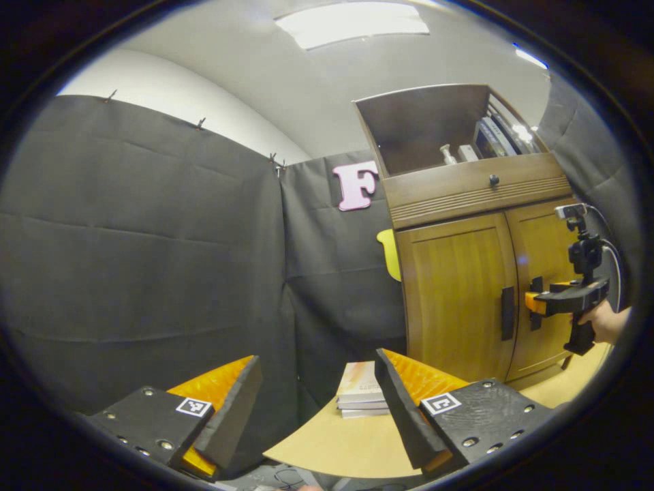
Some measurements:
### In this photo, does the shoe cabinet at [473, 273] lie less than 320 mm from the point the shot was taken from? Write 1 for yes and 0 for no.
0

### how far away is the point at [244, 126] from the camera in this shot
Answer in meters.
Around 1.577 m.

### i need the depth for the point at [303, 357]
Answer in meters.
Around 1.077 m.

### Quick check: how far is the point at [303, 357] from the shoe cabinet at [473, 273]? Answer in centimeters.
approx 103.3 cm

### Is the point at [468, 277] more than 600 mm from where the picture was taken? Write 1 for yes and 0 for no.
0

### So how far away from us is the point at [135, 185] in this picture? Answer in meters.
Around 0.561 m.

